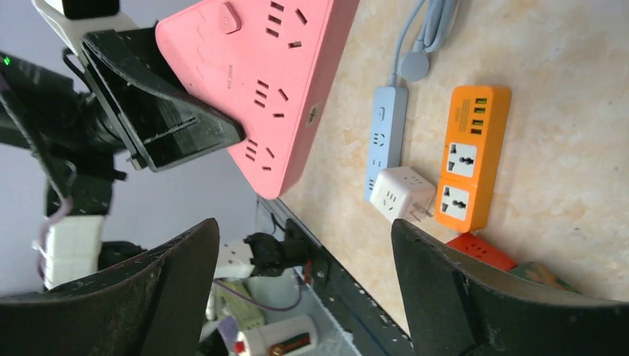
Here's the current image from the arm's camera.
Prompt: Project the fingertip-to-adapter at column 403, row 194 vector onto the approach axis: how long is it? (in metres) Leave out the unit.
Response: 0.16

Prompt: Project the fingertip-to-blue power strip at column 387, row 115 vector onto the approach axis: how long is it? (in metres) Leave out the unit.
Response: 0.28

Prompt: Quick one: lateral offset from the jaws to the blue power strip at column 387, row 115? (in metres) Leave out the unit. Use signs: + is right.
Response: +0.11

